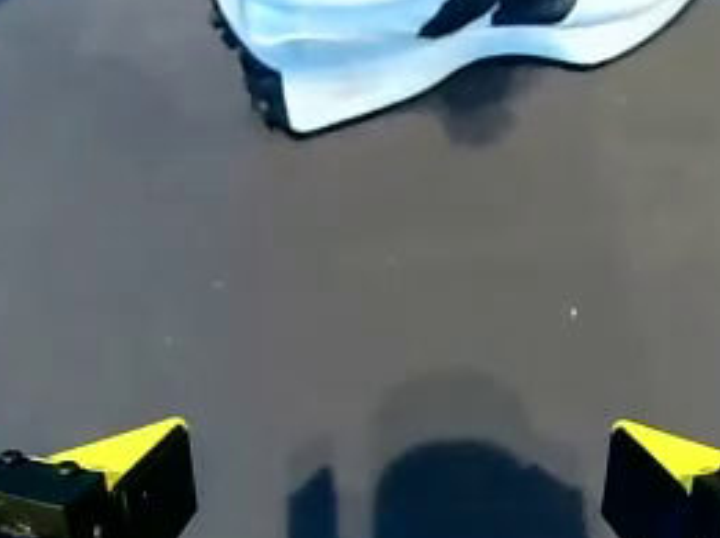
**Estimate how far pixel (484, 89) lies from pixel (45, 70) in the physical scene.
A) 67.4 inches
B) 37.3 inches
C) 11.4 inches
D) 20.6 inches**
C

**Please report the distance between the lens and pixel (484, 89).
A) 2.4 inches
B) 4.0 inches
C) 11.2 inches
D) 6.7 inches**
C

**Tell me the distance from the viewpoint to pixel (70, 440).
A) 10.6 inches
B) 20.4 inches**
A

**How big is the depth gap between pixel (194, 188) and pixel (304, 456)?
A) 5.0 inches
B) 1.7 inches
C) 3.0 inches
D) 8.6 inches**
B

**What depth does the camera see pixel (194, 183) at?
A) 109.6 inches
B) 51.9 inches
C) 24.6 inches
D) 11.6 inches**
D

